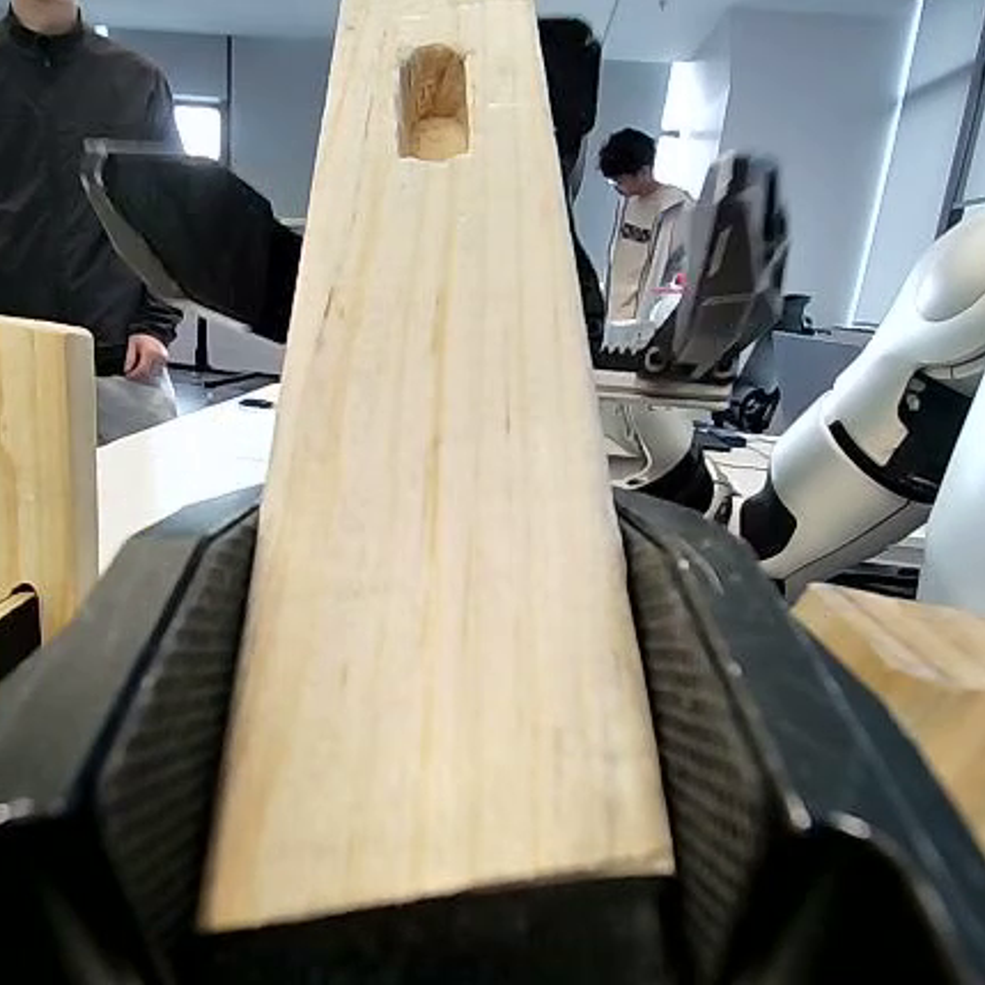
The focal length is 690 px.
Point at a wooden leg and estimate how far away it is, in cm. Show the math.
Position in the image: (30, 370)
Edges: (30, 321), (36, 590)
Span in the image = √((36 − 30)² + (590 − 321)²) = 269 px
Physical span ≈ 9.5 cm
Depth = focal length × physical span ÷ span in the image = 690 × 9.5 ÷ 269 = 24.4 cm
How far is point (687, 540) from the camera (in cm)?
7.3
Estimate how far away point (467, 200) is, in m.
0.100
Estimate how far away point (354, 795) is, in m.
0.062
